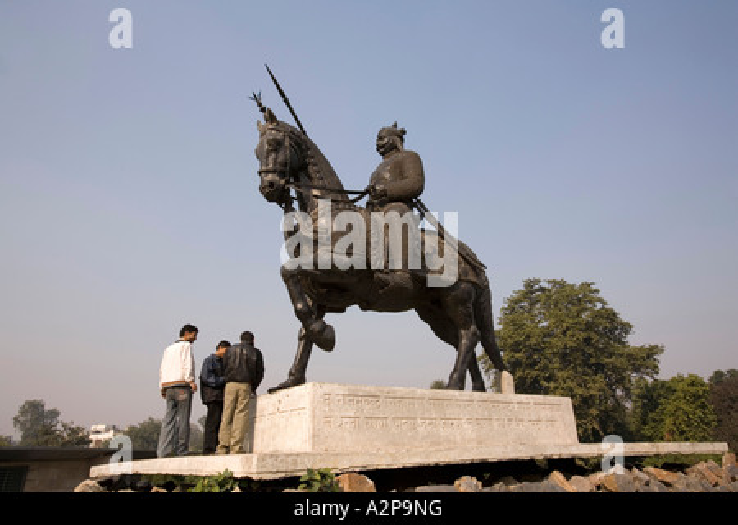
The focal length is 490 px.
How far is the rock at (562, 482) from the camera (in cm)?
612.1
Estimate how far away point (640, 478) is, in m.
6.17
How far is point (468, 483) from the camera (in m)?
5.22
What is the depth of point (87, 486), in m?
5.76
